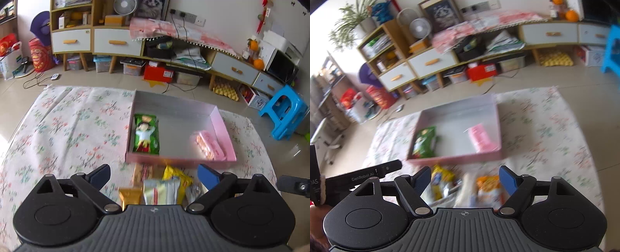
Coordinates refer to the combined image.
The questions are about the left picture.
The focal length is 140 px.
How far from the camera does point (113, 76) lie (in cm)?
104.7

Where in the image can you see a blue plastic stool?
[283,112]

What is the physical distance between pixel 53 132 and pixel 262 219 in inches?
14.96

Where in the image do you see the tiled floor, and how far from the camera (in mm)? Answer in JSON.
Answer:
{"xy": [108, 79], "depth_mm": 1005}

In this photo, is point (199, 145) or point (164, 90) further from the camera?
point (164, 90)

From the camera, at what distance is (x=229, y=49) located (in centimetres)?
86.2

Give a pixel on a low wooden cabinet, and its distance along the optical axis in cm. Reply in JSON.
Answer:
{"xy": [116, 41], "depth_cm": 83.5}

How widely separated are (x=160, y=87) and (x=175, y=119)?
0.712 meters

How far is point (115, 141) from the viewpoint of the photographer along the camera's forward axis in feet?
1.009

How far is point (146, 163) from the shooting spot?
0.271 meters

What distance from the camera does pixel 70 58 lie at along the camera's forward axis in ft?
3.091

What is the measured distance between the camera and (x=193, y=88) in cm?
111.7

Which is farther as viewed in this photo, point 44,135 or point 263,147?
point 263,147

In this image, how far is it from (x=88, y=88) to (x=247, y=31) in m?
1.403

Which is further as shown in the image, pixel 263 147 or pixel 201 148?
pixel 263 147

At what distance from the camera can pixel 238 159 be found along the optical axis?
343mm

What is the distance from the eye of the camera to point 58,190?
65mm

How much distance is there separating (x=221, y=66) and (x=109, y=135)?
103.5cm

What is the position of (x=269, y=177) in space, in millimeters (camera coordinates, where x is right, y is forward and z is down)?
(348, 313, 138)

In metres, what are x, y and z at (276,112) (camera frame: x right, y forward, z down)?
(1.281, 1.092, -0.204)
